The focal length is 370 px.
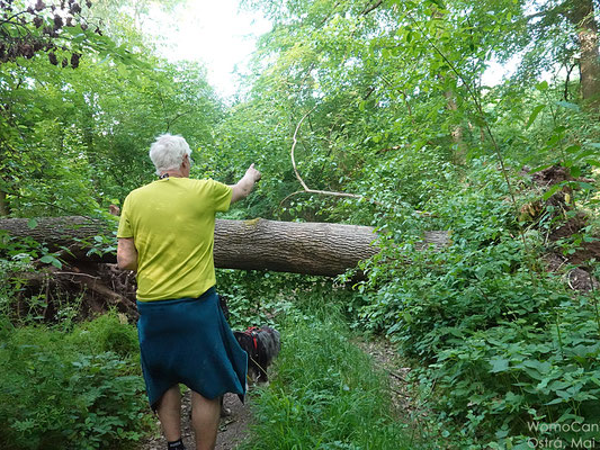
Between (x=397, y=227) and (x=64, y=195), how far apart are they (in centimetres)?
335

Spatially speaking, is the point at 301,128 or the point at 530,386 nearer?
the point at 530,386

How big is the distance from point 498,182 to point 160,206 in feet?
12.0

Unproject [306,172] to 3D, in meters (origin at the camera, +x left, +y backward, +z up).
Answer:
(-0.14, -7.58, 1.06)

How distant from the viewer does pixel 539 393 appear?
2.16m

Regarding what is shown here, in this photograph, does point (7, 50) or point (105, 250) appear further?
point (105, 250)

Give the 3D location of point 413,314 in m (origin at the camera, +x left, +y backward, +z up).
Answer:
(-1.15, -3.76, -0.90)

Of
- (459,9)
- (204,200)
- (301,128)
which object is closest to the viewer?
(204,200)

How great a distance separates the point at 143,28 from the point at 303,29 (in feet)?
31.6

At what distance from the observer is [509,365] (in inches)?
93.2

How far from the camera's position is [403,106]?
24.9 feet

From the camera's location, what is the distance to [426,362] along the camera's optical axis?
11.9 ft

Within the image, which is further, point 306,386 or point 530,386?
point 306,386

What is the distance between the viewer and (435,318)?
357 centimetres

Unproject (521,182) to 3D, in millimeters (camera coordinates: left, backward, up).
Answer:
(-2417, -4074, 460)

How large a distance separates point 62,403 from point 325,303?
3618mm

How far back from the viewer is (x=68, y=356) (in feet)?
10.5

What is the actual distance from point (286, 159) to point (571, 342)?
255 inches

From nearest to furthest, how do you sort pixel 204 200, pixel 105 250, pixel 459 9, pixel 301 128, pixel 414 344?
1. pixel 204 200
2. pixel 105 250
3. pixel 414 344
4. pixel 459 9
5. pixel 301 128

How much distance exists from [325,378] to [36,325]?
3.39 meters

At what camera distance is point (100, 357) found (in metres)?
3.39

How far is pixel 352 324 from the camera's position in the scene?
5.06 m

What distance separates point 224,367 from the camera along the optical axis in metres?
2.24
